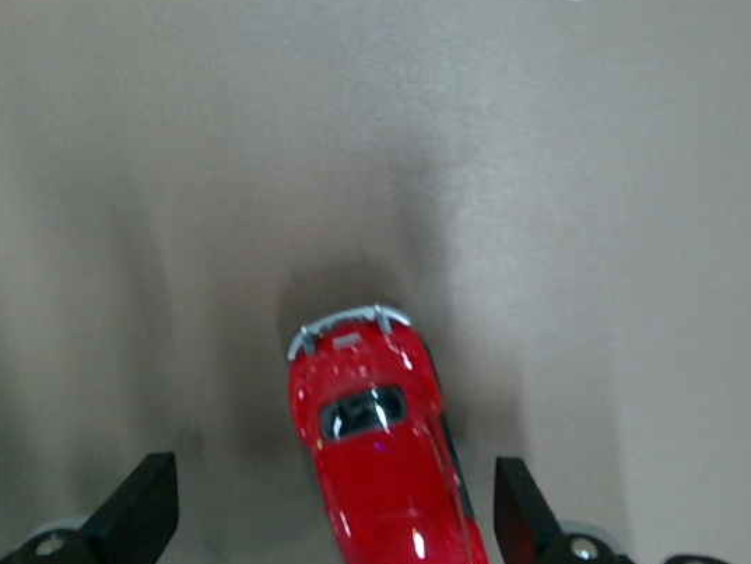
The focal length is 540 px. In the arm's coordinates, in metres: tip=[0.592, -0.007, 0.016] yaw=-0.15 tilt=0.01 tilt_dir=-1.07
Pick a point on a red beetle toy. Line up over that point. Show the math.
Red beetle toy: at (388, 489)
Going straight down, the gripper lands at: (341, 470)
Offset right in the image ~ 0.014 m
Offset up in the image ~ 0.002 m
Image right, in the arm's axes = (cos(yaw), sin(yaw)) = (cos(-0.15), sin(-0.15)) = (0.989, -0.149)
Image up, in the arm's axes = (-sin(yaw), cos(yaw)) = (0.149, 0.989)
Move = offset right * image right + offset up * image up = 0.014 * (0.989, -0.149) + 0.002 * (0.149, 0.989) = (0.014, 0.000) m
New position = tip + move = (0.592, -0.007) + (0.014, 0.000) = (0.606, -0.007) m
Length of the move = sqrt(0.014**2 + 0.000**2) = 0.014 m
Lined up already (within 0.02 m)? 0.014 < 0.02, so yes
